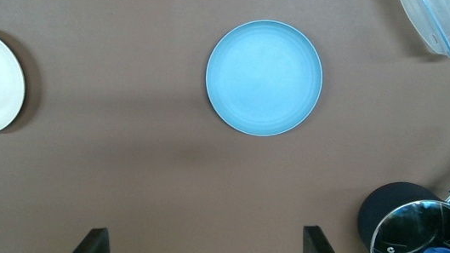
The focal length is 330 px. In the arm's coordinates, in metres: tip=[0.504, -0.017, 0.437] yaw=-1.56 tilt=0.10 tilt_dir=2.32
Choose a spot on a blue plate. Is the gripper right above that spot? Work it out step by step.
Blue plate: pixel (264, 77)
Going straight down, the gripper lands at: (238, 100)
Offset right in the image ≈ 0.045 m
Offset up in the image ≈ 0.043 m
Image right, in the arm's axes = (cos(yaw), sin(yaw)) = (cos(-1.56), sin(-1.56)) = (0.011, -1.000)
Image up, in the arm's axes = (-sin(yaw), cos(yaw)) = (1.000, 0.011)
Move = offset right × image right + offset up × image up = 0.045 × (0.011, -1.000) + 0.043 × (1.000, 0.011) = (0.043, -0.045) m
New position = tip + move = (0.504, -0.017) + (0.043, -0.045) = (0.547, -0.062) m
Length of the move = √(0.043² + (-0.045)²) = 0.062 m
Lined up (within 0.02 m)? 0.062 ≥ 0.02, so no
